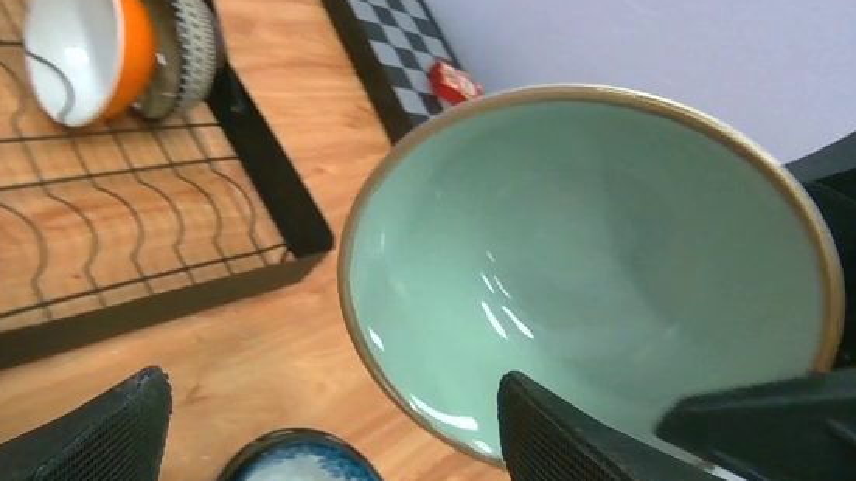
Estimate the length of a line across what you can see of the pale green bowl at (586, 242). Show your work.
True size ≈ 11.5 cm
Edges: (341, 289), (833, 249)
Size in the image = √((833 - 341)² + (289 - 249)²) = 494 px
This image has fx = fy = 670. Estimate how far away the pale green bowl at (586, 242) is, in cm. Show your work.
Depth = focal length × true size / size in the image = 670 × 11.5 / 494 = 15.6 cm
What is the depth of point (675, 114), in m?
0.136
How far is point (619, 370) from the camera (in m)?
0.182
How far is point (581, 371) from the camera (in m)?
0.187
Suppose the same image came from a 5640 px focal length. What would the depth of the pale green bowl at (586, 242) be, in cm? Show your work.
Depth = focal length × true size / size in the image = 5640 × 11.5 / 494 = 131.3 cm
